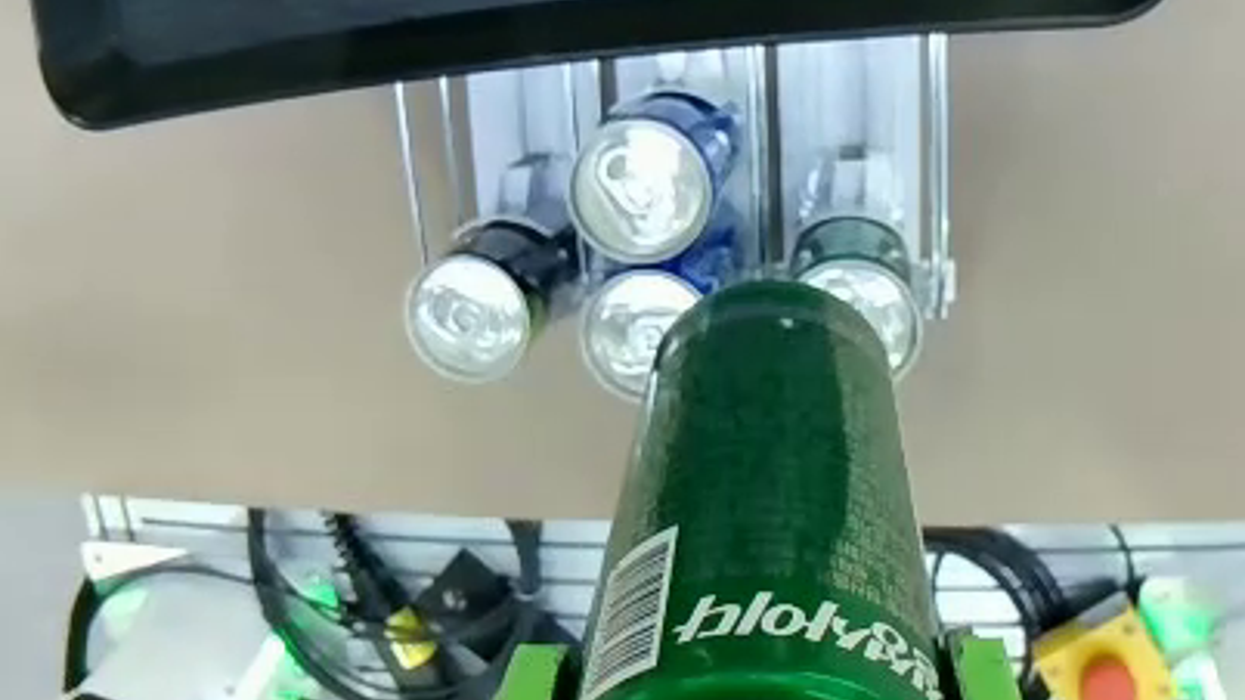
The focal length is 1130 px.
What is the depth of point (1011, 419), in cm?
56.0
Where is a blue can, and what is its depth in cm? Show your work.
Position in the image: (651, 165)
Opposite edges: (581, 154), (716, 197)
Size in the image = sqrt((716 - 581)^2 + (197 - 154)^2) = 142 px
Real size: about 5.0 cm
Depth = focal length * real size / size in the image = 1130 * 5.0 / 142 = 39.8 cm
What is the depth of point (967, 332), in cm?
54.5
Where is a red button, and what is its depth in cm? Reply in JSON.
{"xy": [1107, 689], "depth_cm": 66.4}
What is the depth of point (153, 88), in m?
0.353
